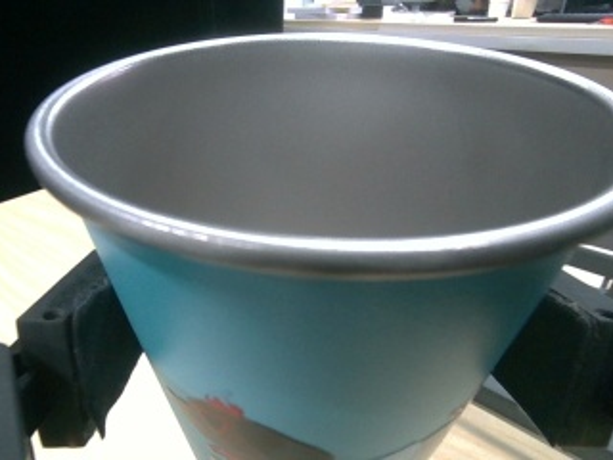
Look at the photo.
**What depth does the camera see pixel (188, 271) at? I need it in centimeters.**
About 3.8 cm.

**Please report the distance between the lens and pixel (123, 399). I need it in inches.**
The depth is 8.7 in.

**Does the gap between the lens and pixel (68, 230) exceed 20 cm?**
Yep

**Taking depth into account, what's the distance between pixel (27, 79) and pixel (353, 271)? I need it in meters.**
About 1.012 m.

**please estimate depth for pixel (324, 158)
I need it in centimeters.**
I'd estimate 9.7 cm.

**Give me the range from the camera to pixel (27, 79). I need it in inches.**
It's 31.7 in away.

